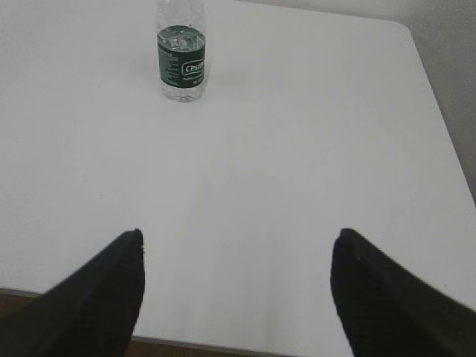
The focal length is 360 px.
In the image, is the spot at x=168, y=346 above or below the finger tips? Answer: below
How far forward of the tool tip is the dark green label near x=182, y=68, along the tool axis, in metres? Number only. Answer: 0.361
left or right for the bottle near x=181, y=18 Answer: left
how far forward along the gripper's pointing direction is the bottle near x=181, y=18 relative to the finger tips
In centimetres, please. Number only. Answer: 34.9
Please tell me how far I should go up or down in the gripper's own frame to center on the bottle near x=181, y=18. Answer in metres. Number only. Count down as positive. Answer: -0.053
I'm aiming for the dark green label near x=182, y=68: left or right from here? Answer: left
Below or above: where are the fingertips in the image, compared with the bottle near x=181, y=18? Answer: below
